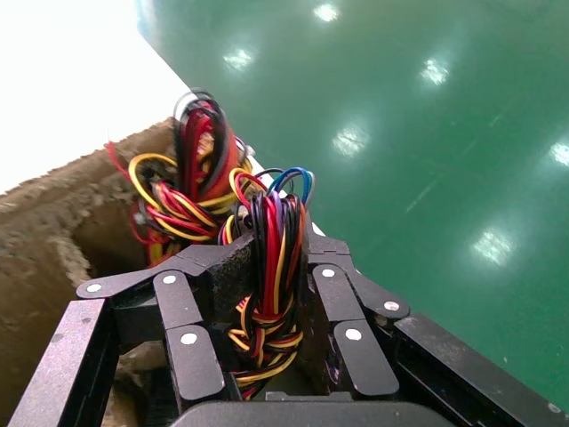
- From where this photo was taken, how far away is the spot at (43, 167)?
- 540 mm.
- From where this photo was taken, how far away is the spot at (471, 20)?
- 1945 mm.
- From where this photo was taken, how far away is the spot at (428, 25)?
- 1911 mm.
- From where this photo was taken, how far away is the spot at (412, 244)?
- 1244 mm.
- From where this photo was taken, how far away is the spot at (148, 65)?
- 679 mm.
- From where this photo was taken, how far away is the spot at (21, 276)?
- 202 mm.
